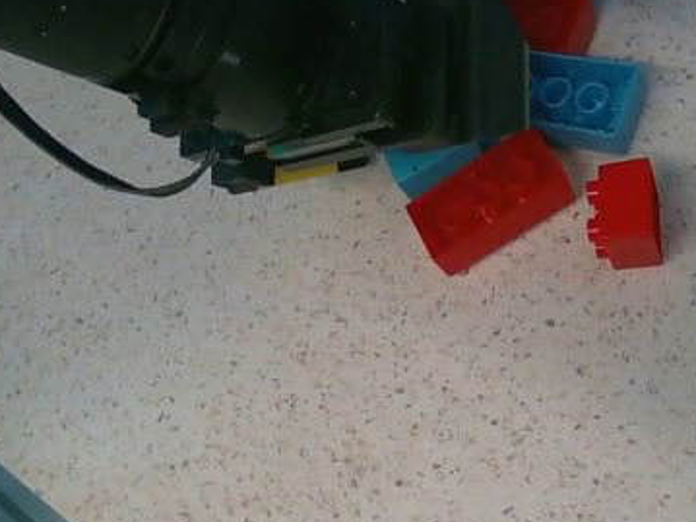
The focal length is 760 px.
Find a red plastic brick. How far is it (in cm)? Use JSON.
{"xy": [512, 187], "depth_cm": 31.0}
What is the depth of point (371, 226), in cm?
35.9
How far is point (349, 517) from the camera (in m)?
0.321
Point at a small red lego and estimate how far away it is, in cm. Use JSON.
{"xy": [557, 18], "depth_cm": 32.8}
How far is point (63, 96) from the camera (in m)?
0.475
